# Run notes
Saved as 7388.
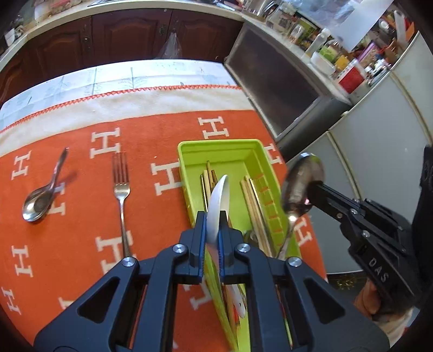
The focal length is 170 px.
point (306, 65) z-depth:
429 millimetres
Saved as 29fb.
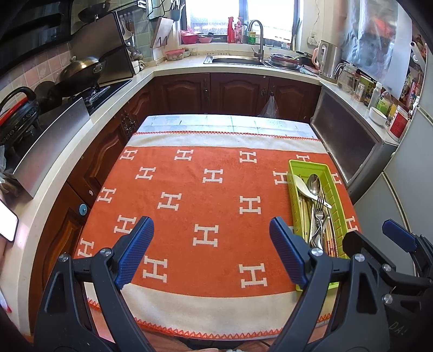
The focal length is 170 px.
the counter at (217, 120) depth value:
584 millimetres
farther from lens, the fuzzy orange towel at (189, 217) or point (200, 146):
Point (200, 146)
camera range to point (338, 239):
255 millimetres
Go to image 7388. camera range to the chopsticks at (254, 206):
226 millimetres
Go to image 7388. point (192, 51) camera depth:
736 millimetres
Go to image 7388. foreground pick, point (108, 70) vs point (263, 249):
Point (263, 249)
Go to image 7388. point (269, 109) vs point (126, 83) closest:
Point (126, 83)
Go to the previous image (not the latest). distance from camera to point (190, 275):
62 millimetres
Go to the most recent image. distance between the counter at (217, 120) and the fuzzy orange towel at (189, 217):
380 millimetres
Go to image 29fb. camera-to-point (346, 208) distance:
321 millimetres
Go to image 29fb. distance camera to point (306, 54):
981 millimetres
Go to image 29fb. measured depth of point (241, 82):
912 millimetres
